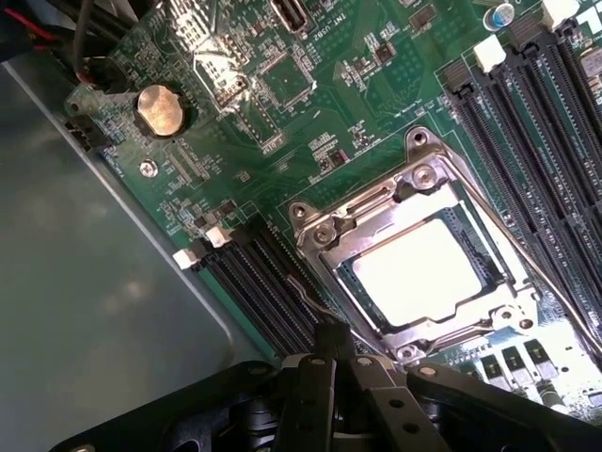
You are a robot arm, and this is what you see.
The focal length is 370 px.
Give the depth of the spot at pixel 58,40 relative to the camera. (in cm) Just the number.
13.5
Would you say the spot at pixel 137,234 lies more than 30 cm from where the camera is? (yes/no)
no
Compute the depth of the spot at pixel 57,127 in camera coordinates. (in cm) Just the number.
15.6
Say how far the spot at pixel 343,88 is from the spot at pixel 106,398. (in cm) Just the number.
18.6
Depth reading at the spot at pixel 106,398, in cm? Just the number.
18.6
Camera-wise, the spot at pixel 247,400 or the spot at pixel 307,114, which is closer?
spot at pixel 247,400
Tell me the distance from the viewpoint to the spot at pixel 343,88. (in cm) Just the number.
13.6
